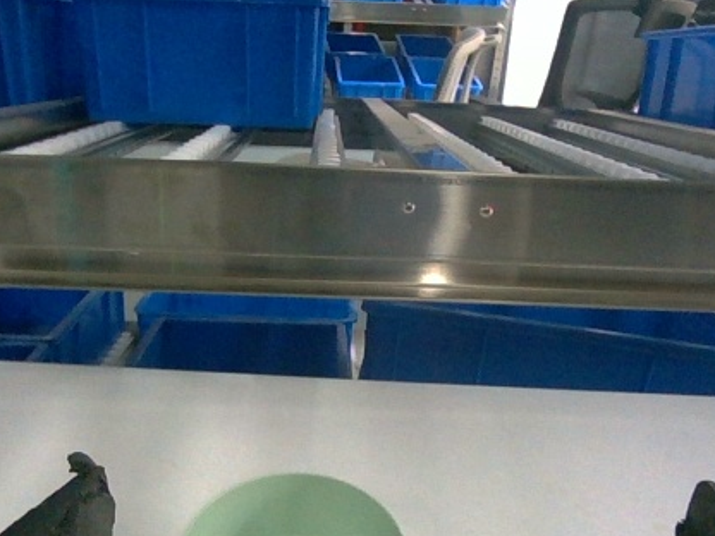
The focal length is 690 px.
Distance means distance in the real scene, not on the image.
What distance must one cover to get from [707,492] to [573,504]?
0.401 m

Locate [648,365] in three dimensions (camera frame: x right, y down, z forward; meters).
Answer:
(0.345, 0.116, 0.815)

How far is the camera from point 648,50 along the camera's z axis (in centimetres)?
143.7

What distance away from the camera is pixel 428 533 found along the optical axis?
42.3 centimetres

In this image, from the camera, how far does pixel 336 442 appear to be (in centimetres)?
50.3

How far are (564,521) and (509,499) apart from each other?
1.49 inches

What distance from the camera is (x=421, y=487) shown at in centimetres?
46.3

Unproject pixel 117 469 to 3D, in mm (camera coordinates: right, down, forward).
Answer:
(-166, 140, 460)

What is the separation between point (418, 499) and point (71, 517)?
398mm

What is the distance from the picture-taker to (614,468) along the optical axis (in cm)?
50.2

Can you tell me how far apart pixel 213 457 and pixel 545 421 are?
265 mm

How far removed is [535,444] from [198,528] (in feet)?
0.908

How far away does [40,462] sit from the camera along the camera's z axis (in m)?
0.462

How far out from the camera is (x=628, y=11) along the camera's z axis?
6.995 feet

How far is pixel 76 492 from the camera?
0.087 metres

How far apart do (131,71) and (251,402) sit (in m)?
0.619

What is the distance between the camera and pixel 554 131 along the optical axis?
1363 millimetres

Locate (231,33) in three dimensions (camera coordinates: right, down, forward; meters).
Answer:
(-0.171, -0.316, 0.960)
